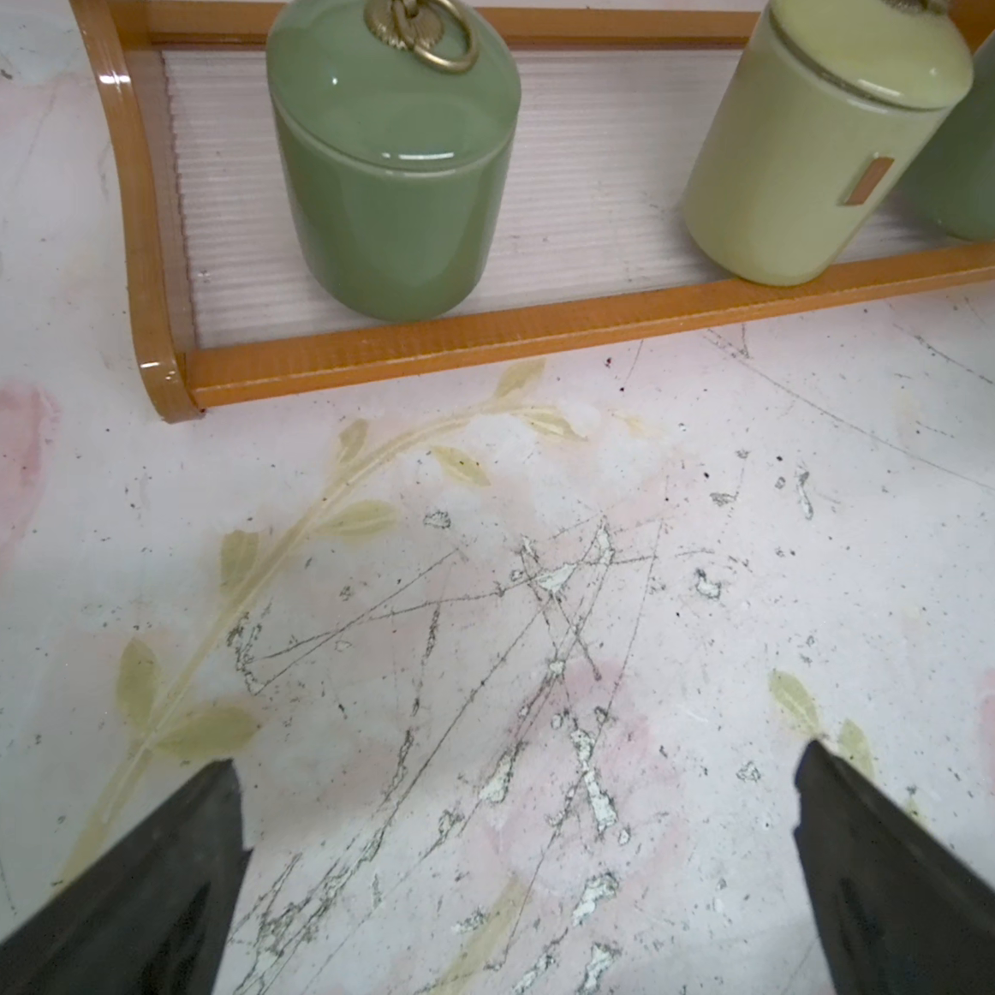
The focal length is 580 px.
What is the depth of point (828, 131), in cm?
20.6
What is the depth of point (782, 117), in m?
0.21
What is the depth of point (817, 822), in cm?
9.1
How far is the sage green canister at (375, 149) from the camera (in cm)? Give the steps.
True span ≈ 6.9 cm
Edges: (283, 164), (514, 127)
Apparent span = sqrt((514 - 283)^2 + (164 - 127)^2) = 234 px
Depth = focal length * true span / apparent span = 580 * 6.9 / 234 = 17.1 cm
